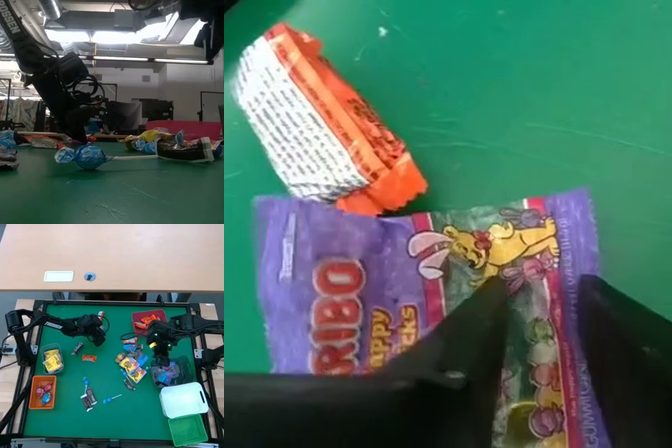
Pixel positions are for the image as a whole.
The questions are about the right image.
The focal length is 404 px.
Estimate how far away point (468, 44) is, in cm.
11.9
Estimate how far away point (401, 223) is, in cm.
10.3
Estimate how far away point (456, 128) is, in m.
0.113
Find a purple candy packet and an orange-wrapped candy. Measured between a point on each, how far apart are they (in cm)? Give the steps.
Purple candy packet: at (431, 313), depth ≈ 10.2 cm
Orange-wrapped candy: at (319, 119), depth ≈ 9.7 cm
Offset in the image plane ≈ 5.5 cm
Depth offset = 10.2 - 9.7 = 0.5 cm
Distance = √(offset in the image plane² + depth offset²) = √(5.5² + 0.5²) = 5.5 cm
